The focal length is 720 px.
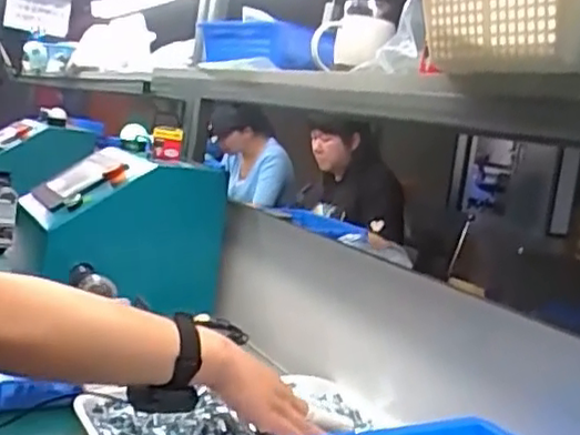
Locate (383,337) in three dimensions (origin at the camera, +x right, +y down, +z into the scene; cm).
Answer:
(11.7, 15.1, 91.0)

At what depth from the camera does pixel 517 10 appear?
0.57 metres

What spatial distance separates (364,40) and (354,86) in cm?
30.3

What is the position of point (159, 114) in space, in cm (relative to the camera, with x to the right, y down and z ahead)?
(-31.7, -24.8, 174.3)

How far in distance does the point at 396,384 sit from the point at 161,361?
1.063ft

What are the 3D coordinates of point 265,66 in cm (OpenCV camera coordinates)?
(-3.6, -22.2, 105.1)

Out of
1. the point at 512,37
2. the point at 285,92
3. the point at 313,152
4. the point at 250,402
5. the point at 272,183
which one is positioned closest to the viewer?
the point at 512,37

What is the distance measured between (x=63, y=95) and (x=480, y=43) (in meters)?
1.98

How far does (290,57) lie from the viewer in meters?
1.35

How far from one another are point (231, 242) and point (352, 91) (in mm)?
536

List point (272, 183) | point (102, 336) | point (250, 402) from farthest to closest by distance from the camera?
point (272, 183) → point (250, 402) → point (102, 336)

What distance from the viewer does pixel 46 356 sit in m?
0.67

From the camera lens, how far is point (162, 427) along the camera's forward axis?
2.533ft

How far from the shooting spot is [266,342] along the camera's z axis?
1.17 m

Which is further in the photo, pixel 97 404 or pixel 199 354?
pixel 97 404

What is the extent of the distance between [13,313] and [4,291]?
0.02 metres

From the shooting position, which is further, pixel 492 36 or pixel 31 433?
pixel 31 433

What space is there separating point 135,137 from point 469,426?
33.73 inches

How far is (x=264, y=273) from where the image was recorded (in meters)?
1.18

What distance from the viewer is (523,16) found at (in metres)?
0.56

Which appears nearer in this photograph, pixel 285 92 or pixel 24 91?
pixel 285 92

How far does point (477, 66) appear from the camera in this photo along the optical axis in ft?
2.06

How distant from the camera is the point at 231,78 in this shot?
112.1 cm
